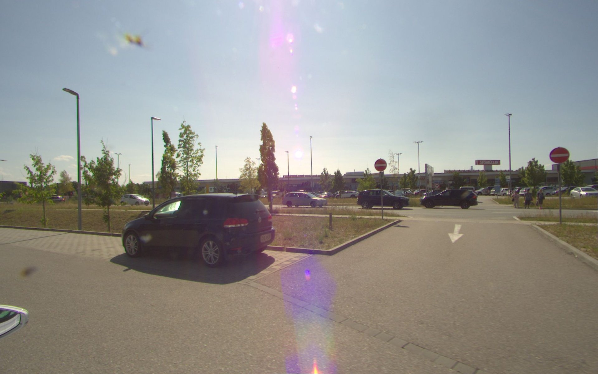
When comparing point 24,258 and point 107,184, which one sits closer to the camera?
point 24,258

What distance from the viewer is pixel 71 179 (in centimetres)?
6332

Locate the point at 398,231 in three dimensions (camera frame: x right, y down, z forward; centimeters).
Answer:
(363, 135, 1116)

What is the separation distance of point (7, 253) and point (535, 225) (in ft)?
58.0

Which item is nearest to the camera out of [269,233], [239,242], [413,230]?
[239,242]

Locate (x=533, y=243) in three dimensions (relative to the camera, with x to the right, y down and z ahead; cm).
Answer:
(651, 136, 851)

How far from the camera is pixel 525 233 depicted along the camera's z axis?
34.4ft

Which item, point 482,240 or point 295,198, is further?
point 295,198

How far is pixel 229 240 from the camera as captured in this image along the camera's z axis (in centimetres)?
616

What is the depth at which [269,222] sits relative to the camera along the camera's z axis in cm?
720

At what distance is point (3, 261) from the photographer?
7120 millimetres

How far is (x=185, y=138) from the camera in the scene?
16207 millimetres

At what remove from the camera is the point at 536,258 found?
665 centimetres

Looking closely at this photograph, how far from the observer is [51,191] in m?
22.4

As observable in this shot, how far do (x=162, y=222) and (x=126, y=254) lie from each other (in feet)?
5.90

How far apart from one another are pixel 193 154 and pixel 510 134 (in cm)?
3972

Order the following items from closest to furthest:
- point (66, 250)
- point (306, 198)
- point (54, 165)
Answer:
point (66, 250)
point (54, 165)
point (306, 198)

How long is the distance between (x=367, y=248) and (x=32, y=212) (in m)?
33.4

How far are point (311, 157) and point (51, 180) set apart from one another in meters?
36.0

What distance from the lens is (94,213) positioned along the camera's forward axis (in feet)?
84.5

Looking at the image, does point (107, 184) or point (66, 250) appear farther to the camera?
point (107, 184)

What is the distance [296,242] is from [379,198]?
18510mm

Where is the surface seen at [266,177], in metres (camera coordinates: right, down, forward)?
(-2.53, -1.10, 23.44)
